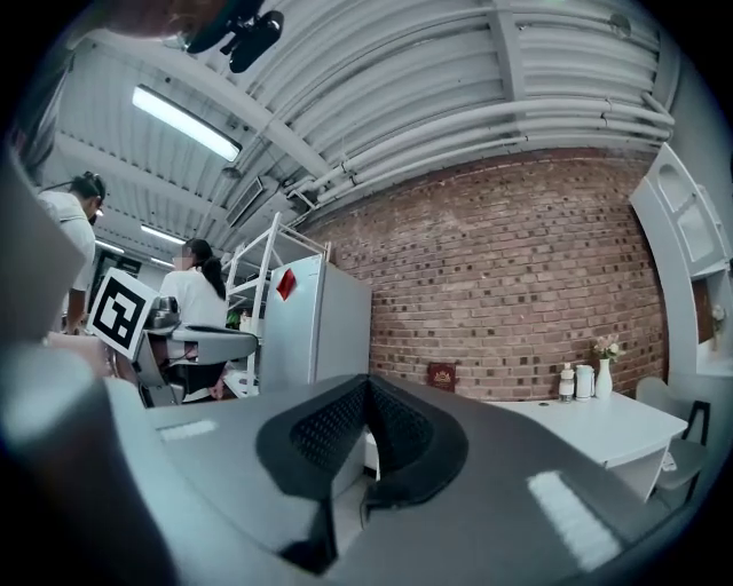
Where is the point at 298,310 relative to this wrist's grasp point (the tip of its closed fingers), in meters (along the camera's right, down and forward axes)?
(-0.356, 0.055, 0.736)

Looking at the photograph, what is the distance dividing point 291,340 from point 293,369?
14.5cm

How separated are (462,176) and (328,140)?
130.4cm

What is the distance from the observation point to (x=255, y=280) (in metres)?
1.093

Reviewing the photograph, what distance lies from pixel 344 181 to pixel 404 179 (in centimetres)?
58.3

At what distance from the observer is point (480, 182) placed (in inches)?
41.72

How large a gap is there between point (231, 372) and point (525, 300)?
235.3cm

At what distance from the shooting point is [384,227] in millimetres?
1452

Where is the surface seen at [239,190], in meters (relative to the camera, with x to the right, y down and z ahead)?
(-1.842, -1.414, 1.917)

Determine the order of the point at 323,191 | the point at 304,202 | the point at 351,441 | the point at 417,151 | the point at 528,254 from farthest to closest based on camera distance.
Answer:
the point at 304,202 → the point at 323,191 → the point at 417,151 → the point at 528,254 → the point at 351,441

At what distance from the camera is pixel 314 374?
741 mm

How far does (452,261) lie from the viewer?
1.073 m

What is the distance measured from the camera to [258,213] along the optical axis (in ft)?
6.502

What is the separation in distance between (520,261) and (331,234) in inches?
67.47

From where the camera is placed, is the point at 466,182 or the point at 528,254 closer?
the point at 528,254

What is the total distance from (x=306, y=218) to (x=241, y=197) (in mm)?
945

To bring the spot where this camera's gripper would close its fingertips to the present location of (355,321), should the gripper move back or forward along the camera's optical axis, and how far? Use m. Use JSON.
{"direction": "forward", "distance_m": 0.972}

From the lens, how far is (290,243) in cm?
139.3

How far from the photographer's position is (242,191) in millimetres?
1946

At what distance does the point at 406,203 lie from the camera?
4.566 feet

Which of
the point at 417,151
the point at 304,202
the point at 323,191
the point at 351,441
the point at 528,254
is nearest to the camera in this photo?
the point at 351,441

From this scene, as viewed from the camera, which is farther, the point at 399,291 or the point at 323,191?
the point at 323,191

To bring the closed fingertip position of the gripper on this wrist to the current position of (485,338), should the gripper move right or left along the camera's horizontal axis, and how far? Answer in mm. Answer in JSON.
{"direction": "right", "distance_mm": 674}

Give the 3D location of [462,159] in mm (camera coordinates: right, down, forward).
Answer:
(788, -1106, 1156)

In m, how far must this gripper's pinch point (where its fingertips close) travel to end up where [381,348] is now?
1.163

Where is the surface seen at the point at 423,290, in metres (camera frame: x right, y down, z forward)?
(0.366, 0.003, 1.143)

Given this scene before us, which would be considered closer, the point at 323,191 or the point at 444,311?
the point at 444,311
